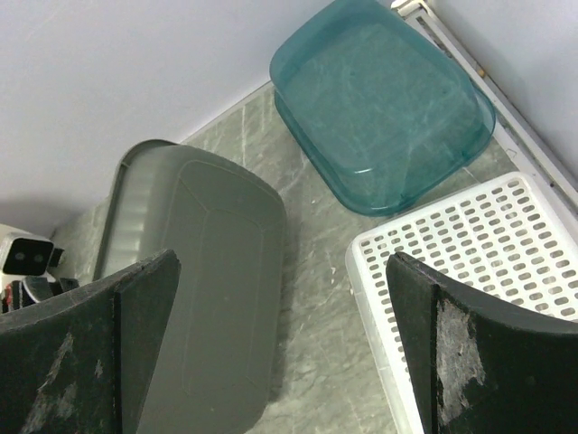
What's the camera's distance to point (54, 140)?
65.9cm
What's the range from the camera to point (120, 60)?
57.5cm
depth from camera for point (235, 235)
41.3cm
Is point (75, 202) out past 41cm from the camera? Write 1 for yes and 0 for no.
1
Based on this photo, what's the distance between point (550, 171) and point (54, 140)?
80.7cm
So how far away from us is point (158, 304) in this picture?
12.5cm
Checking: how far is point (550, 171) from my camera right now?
44.2cm
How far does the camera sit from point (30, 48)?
51.8cm
